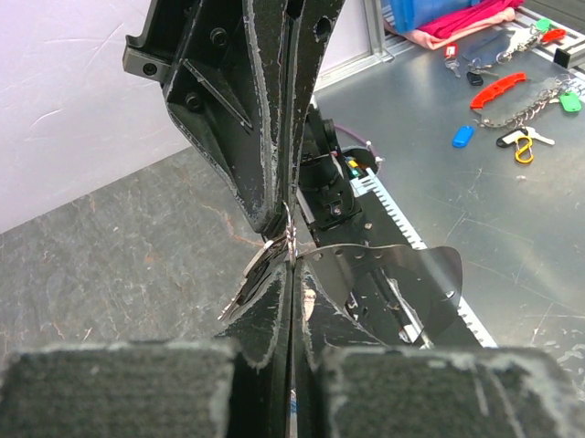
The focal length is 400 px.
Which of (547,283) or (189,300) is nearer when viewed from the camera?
(547,283)

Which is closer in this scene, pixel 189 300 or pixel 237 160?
pixel 237 160

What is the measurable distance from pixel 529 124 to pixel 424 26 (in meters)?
0.339

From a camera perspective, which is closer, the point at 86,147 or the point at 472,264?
the point at 472,264

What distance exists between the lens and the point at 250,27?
134 millimetres

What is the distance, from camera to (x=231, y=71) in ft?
0.528

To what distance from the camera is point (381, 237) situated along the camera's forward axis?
1.813ft

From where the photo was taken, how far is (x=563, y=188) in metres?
0.517

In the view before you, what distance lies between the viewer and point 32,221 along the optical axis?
840 mm

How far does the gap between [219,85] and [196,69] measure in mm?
11

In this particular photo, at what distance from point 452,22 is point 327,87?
0.281 m

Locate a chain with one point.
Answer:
[532, 111]

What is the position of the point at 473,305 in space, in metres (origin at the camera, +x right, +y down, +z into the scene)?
(0.212, 0.101, 0.457)

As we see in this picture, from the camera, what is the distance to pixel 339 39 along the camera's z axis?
0.820 m

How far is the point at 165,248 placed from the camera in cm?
67.0

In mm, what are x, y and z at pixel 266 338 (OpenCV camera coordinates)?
(-5, 24, 81)

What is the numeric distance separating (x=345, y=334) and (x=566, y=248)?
497 mm

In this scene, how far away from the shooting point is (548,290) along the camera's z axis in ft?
1.447
